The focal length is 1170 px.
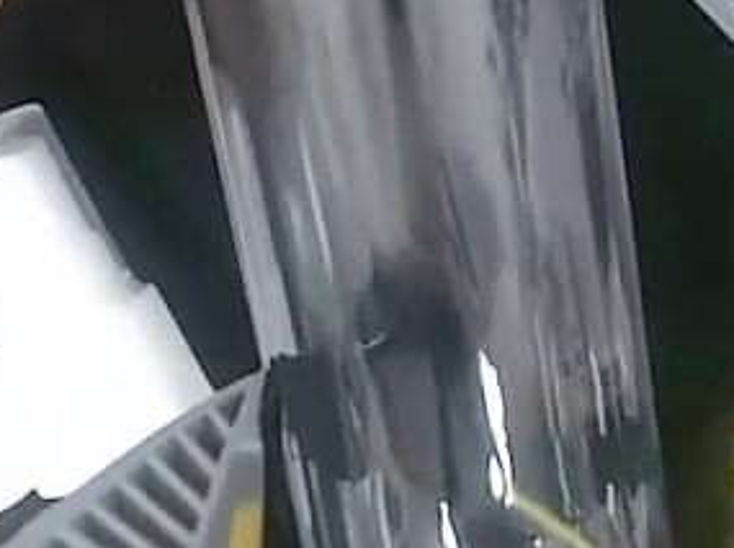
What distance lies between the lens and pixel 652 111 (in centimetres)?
15.3

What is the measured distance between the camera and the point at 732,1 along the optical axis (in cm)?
14.9

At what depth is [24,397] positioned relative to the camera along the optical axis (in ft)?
0.485

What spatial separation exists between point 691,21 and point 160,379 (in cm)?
8.2

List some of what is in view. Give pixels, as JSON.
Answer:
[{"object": "clear uncapped bottle", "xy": [408, 237]}]

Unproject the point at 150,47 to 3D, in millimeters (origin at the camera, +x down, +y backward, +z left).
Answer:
(-29, -151, 28)

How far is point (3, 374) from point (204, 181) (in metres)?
0.035

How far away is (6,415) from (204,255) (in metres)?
0.032

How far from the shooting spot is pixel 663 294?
15.8cm

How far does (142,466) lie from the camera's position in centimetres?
11.3

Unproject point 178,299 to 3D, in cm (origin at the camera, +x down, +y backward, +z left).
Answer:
(0.3, -15.7, 2.5)

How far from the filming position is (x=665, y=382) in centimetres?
16.1

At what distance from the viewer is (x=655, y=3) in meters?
0.150

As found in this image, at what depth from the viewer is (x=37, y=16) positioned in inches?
5.90
